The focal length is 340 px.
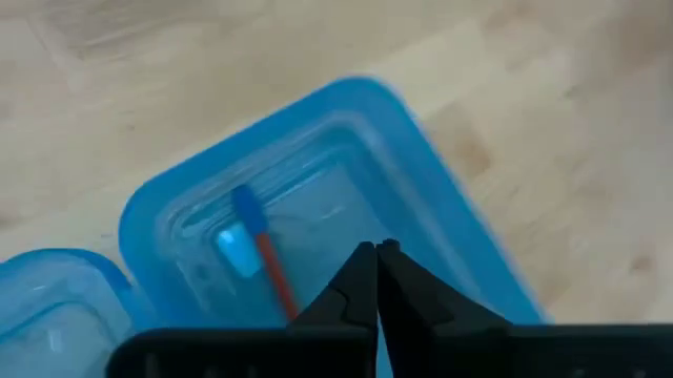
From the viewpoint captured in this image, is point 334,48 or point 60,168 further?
point 334,48

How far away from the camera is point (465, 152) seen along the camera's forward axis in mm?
225

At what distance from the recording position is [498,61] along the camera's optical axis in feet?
0.812

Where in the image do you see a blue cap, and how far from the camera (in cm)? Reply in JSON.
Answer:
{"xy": [249, 210], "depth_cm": 17.7}

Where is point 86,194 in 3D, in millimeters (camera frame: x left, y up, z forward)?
(123, -1, 164)

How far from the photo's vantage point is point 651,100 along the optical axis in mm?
283

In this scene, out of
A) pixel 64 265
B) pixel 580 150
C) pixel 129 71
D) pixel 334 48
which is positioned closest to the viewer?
pixel 64 265

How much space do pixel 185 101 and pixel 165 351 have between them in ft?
0.576

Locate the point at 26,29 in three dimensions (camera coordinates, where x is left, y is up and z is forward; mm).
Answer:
(158, 83, 171)

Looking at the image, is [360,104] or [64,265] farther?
[360,104]

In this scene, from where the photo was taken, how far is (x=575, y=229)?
237 millimetres

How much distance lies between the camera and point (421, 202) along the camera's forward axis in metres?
0.196

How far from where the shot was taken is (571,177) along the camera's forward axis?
0.803 feet

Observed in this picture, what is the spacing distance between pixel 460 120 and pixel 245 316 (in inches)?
7.05

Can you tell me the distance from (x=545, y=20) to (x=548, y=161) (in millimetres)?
119

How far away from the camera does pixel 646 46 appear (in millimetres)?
295

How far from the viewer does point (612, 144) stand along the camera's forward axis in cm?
26.2

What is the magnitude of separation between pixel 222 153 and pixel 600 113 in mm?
284
